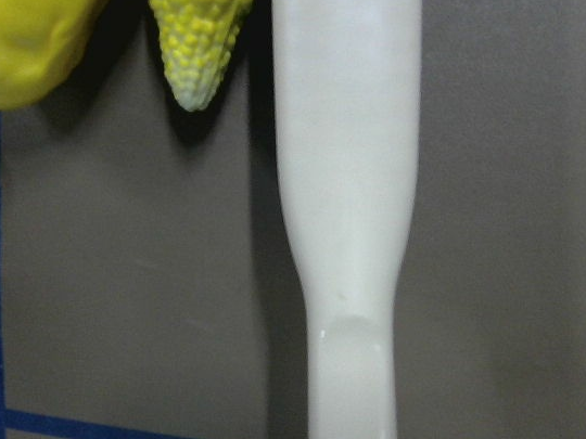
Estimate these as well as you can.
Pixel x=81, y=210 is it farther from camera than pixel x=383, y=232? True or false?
True.

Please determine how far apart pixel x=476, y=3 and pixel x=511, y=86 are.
3.2 cm.

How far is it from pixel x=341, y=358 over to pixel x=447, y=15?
12.8 cm.

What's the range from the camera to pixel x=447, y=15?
17.8 cm.

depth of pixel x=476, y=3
17.6 cm.

